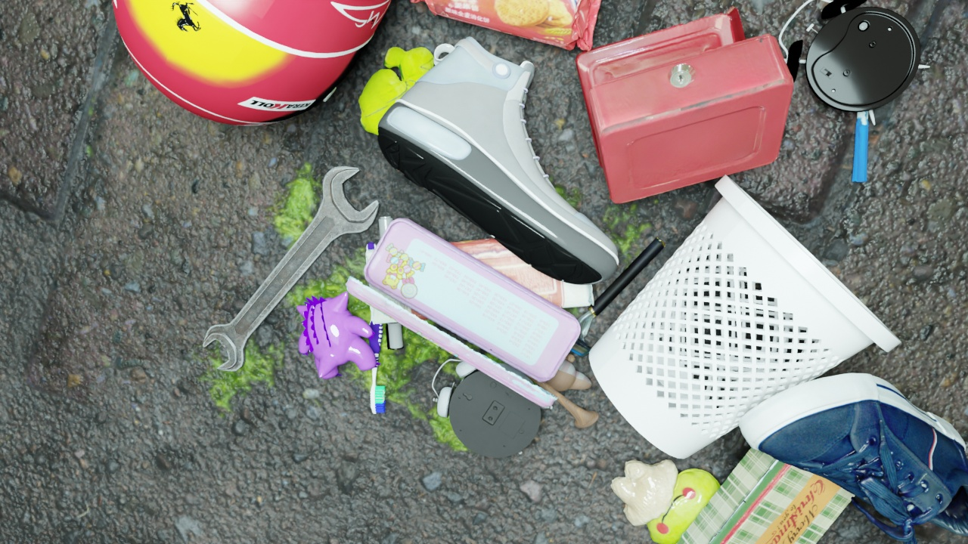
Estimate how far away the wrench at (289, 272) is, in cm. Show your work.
Opposite edges: (358, 171), (223, 348)
Physical size across the line of sight ≈ 24.0 cm
Size in the image = √((358 − 223)² + (348 − 171)²) = 223 px
Focal length ≈ 690 px
Distance from the camera = focal length × physical size / size in the image = 690 × 24.0 / 223 = 74.3 cm
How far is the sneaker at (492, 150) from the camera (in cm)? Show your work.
Opposite edges: (391, 106), (617, 267)
Physical size across the line of sight ≈ 26.1 cm
Size in the image = √((617 − 391)² + (267 − 106)²) = 277 px
Distance from the camera = focal length × physical size / size in the image = 690 × 26.1 / 277 = 65.0 cm
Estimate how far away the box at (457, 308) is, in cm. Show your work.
Opposite edges: (371, 251), (563, 364)
Physical size across the line of sight ≈ 20.4 cm
Size in the image = √((563 − 371)² + (364 − 251)²) = 223 px
Distance from the camera = focal length × physical size / size in the image = 690 × 20.4 / 223 = 63.1 cm
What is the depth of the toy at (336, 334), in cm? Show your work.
Opposite edges: (334, 297), (334, 377)
Physical size across the line of sight ≈ 8.3 cm
Size in the image = 377 − 297 = 80 px
Distance from the camera = focal length × physical size / size in the image = 690 × 8.3 / 80 = 71.6 cm
